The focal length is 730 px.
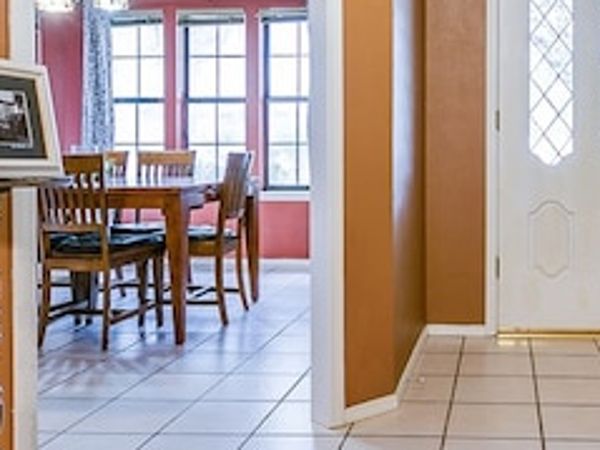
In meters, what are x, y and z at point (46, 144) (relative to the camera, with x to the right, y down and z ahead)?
(-0.55, -0.19, 1.83)

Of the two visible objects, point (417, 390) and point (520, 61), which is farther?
point (520, 61)

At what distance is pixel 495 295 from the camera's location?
3679 millimetres

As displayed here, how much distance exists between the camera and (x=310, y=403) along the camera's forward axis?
9.41ft

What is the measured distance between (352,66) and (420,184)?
1.13m

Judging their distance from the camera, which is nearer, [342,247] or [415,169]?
[342,247]

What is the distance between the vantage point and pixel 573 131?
11.5ft

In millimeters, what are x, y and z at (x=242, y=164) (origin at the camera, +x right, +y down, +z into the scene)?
(-304, -365, 4456)

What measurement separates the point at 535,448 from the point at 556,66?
2010mm

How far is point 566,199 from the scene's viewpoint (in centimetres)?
354

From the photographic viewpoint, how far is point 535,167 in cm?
357

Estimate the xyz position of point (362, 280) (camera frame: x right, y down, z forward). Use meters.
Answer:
(0.24, 0.19, 2.65)

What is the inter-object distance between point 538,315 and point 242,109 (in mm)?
3633

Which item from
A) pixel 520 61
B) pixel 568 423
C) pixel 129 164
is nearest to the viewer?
pixel 568 423

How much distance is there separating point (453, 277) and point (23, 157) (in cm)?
243

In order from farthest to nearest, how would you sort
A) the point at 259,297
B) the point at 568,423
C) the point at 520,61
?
the point at 259,297 → the point at 520,61 → the point at 568,423

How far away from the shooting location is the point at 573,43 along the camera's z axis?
345 centimetres

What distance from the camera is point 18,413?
2.10 metres

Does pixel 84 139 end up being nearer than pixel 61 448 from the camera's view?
No

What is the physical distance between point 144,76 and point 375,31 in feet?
14.6

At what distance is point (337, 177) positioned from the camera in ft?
8.35

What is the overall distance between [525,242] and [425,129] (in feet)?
2.55

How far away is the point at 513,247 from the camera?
12.0 ft
